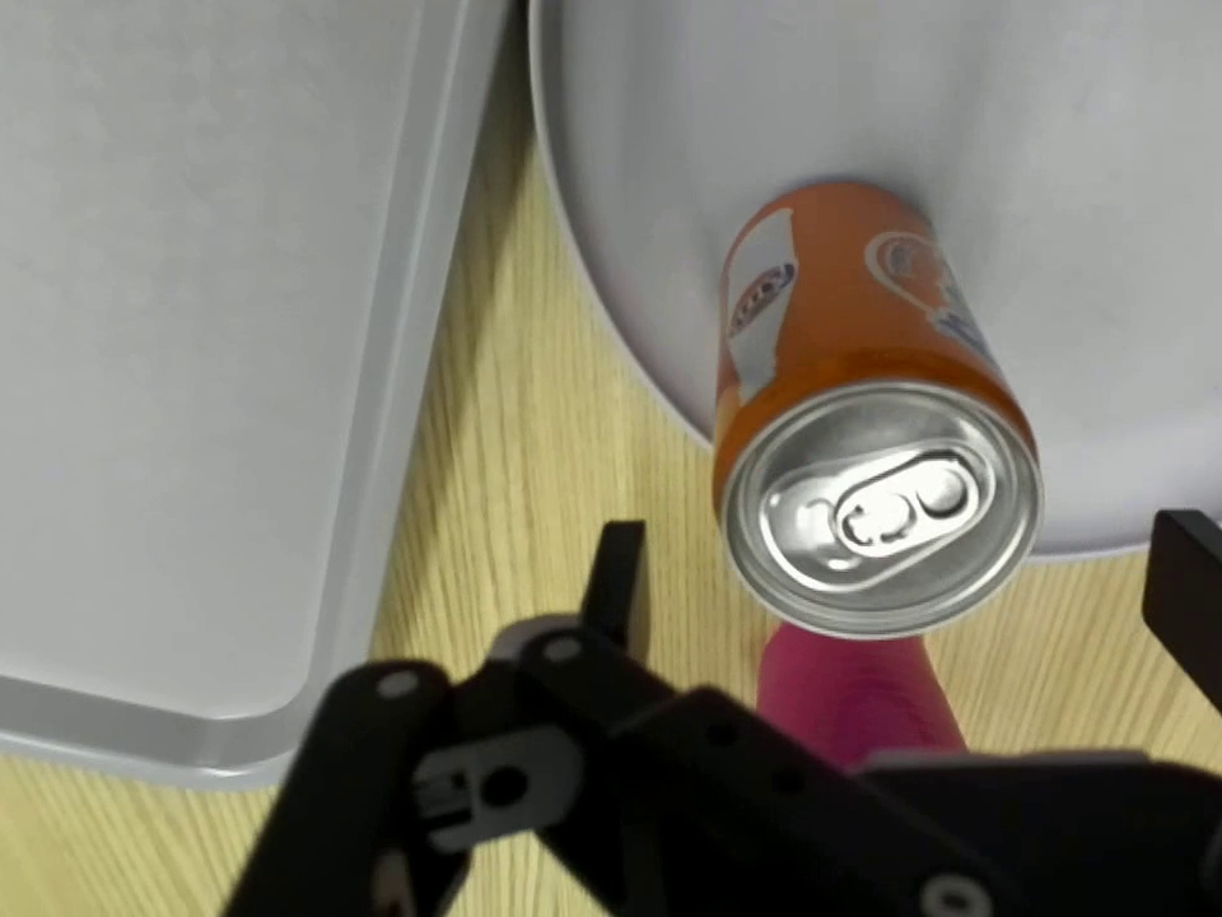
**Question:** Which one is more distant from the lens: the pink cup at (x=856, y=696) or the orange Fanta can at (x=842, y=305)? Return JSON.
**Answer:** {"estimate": "pink cup"}

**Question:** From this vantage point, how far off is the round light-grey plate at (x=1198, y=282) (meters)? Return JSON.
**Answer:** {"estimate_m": 0.244}

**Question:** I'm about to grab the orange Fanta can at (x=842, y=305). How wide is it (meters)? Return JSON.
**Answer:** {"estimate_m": 0.053}

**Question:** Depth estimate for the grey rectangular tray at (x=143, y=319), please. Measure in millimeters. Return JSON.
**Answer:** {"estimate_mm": 248}

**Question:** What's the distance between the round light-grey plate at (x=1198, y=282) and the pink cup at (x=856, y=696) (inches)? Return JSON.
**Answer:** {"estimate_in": 5.8}

